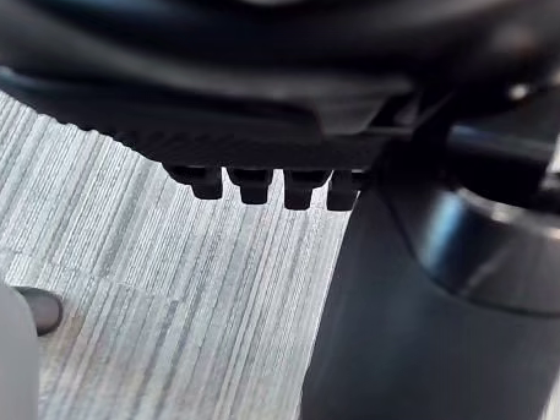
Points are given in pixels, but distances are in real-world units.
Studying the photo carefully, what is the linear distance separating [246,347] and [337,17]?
543 millimetres

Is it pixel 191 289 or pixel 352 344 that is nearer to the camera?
pixel 352 344

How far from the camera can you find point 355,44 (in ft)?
0.138

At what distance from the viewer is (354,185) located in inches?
3.59

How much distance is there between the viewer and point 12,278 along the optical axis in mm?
459

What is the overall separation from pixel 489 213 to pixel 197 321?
51.9 centimetres

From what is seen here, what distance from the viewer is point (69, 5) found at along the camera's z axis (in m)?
0.039

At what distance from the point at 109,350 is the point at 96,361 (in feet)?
0.066

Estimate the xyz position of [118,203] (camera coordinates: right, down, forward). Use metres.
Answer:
(-0.226, -0.007, 0.519)

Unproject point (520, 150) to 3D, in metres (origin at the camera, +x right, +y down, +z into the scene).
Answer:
(0.029, -0.007, 0.045)

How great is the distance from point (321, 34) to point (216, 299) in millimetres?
522

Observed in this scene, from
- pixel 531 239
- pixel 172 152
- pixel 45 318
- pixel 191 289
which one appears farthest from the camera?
pixel 191 289

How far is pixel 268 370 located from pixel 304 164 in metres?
0.529

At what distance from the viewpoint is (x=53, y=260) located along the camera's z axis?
0.477 metres

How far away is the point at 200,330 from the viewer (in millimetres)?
514

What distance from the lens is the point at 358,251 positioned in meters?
0.056

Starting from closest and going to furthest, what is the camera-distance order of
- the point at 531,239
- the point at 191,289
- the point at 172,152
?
the point at 531,239 < the point at 172,152 < the point at 191,289

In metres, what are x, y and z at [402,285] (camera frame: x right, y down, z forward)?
(0.017, 0.010, 0.049)

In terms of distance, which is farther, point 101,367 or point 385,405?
point 101,367

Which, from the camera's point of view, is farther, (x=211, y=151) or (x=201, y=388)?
(x=201, y=388)

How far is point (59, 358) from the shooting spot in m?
0.452

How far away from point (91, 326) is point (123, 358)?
2.32 inches

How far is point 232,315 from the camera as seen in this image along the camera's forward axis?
1.752 ft
